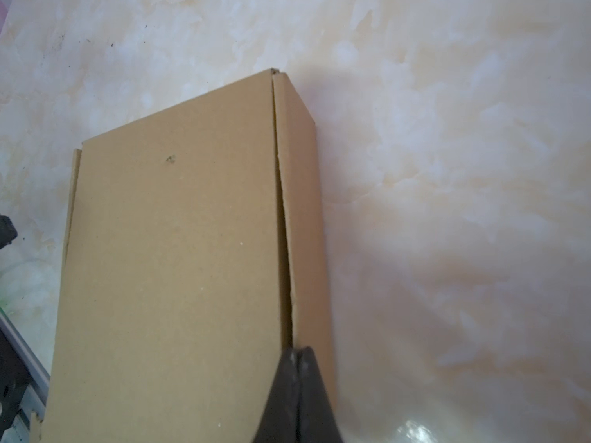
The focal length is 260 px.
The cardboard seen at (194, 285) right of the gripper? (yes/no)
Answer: No
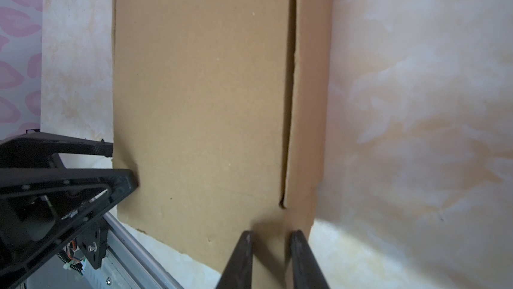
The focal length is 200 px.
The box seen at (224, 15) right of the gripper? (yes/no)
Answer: No
